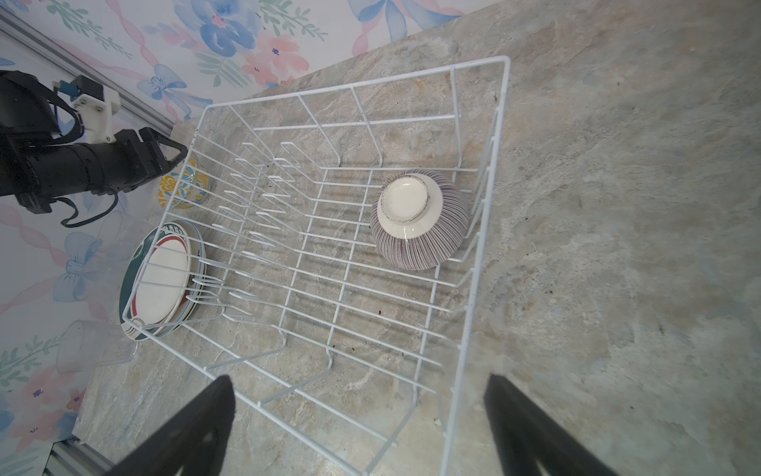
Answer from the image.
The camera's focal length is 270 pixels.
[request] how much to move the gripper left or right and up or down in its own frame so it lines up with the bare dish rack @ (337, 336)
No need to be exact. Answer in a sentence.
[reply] Move 3 centimetres to the left and 18 centimetres down.
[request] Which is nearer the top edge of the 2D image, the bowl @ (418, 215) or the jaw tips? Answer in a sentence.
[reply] The bowl @ (418, 215) is closer to the top edge than the jaw tips.
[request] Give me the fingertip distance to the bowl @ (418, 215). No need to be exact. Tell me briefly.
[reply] About 19 centimetres.
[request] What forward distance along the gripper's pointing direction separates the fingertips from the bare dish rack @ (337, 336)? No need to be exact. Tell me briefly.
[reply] Around 20 centimetres forward.
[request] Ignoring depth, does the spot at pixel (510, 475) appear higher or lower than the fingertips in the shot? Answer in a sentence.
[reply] The spot at pixel (510, 475) is lower in the shot.
